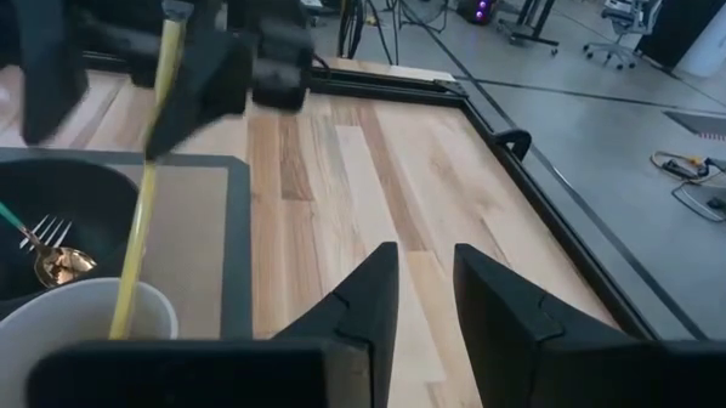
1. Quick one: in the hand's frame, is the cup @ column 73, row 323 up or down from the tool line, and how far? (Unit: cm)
Down by 9.1 cm
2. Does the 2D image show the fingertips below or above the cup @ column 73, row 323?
Above
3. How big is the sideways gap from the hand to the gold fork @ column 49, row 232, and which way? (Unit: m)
Left by 0.300 m
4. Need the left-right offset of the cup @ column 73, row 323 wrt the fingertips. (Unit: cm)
Left by 19.0 cm
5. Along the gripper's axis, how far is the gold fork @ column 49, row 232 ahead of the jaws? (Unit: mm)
Approx. 200 mm
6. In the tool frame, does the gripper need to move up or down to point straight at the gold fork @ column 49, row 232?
Down
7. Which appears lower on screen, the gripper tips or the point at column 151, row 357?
The point at column 151, row 357
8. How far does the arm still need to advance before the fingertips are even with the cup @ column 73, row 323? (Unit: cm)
Approx. 8.4 cm
